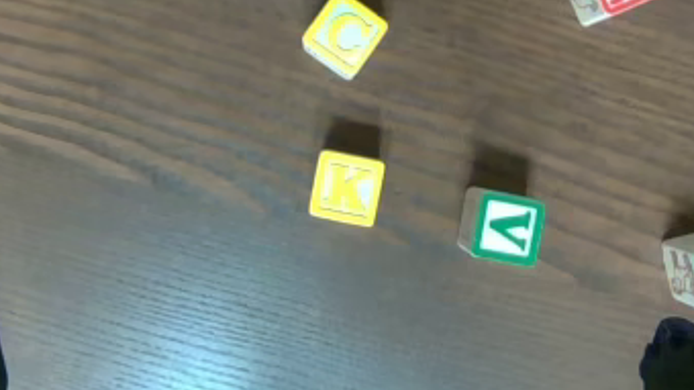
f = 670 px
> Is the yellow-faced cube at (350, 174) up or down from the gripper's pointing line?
down
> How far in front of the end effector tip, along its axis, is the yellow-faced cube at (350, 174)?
19.1 centimetres
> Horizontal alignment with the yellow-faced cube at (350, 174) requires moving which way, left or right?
right
